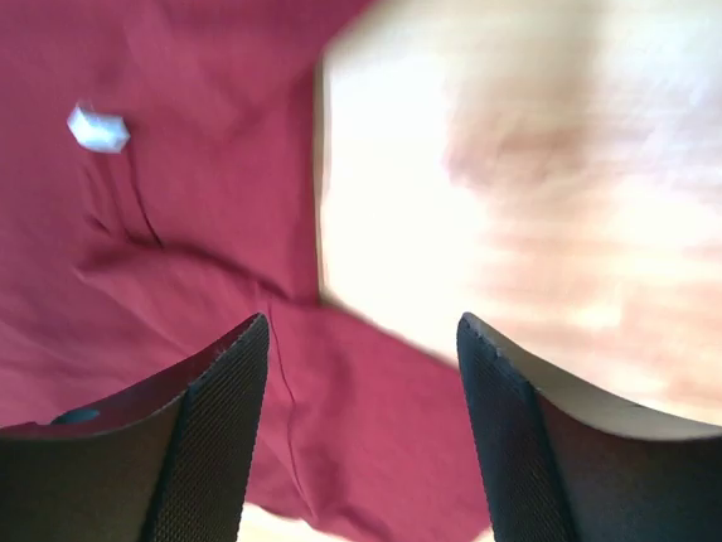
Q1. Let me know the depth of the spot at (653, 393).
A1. 22.8 cm.

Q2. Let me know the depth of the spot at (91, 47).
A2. 24.8 cm.

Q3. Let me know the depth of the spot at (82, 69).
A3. 25.8 cm.

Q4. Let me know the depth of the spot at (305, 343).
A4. 28.7 cm.

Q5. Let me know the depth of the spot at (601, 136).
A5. 18.4 cm.

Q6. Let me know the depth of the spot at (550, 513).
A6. 7.6 cm.

